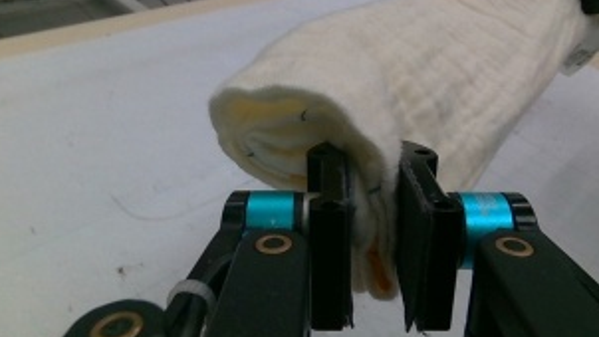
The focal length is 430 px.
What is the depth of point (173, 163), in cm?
27.9
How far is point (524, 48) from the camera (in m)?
0.20
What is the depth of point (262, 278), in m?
0.06
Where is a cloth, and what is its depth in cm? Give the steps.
Pixel: (423, 68)
Edge pixels: (333, 14), (503, 138)
Size in pixels = sqrt((503 - 333)^2 + (138 - 14)^2) = 210 px
Physical size ≈ 8.1 cm
Distance = focal length * physical size / size in pixels = 430 * 8.1 / 210 = 16.6 cm
